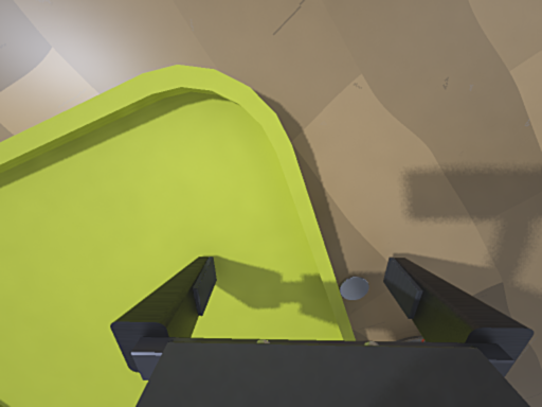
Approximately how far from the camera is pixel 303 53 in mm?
82

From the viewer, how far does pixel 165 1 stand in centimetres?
7.6

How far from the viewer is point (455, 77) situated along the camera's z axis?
0.09 metres

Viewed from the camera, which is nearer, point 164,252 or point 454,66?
point 454,66

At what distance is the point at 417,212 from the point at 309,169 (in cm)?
6.5

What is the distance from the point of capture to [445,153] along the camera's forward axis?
3.77 inches

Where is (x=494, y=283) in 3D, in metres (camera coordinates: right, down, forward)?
(0.141, 0.050, 0.123)

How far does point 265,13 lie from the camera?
78 mm

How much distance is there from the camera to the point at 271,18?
78 millimetres

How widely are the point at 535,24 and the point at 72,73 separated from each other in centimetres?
19.3

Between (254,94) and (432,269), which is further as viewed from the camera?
(432,269)

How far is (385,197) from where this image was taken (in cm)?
10.4

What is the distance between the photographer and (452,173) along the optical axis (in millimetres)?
99

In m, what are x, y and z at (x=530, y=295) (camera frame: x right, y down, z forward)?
(0.167, 0.059, 0.126)

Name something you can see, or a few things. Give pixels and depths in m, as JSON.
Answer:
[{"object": "coin", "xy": [354, 287], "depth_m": 0.122}, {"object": "tray", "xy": [143, 220], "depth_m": 0.106}]

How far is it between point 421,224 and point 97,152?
0.17 metres

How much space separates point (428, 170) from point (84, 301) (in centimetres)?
21.6

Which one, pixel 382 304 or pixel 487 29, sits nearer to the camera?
pixel 487 29
